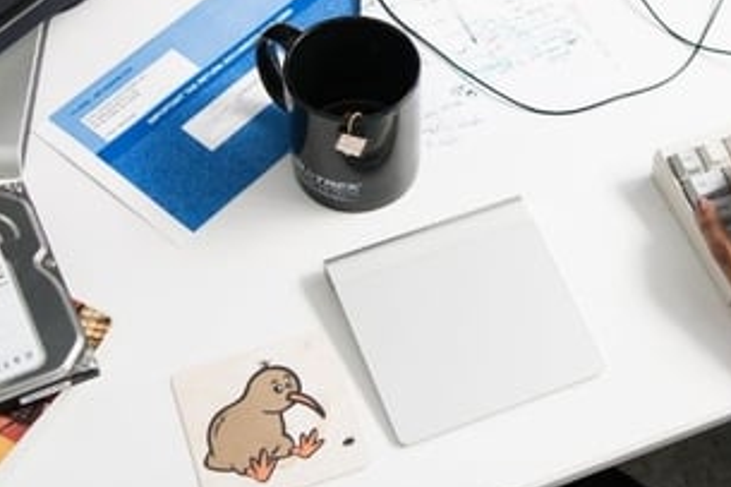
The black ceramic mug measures 7.9 centimeters across.
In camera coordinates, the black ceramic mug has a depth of 108.4 centimeters.
